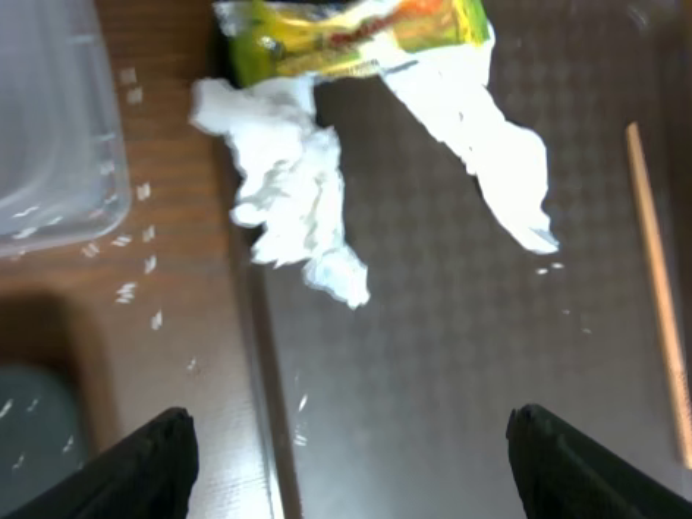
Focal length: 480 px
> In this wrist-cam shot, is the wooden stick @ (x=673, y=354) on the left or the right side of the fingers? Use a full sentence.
In this image, the wooden stick @ (x=673, y=354) sits on the gripper's right.
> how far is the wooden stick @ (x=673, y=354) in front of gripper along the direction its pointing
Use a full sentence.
Looking down the gripper's axis, the fingertips are behind the wooden stick @ (x=673, y=354) by 19.4 centimeters.
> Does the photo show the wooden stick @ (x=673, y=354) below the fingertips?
No.
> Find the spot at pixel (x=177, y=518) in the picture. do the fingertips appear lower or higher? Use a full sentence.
The fingertips are higher in the picture.
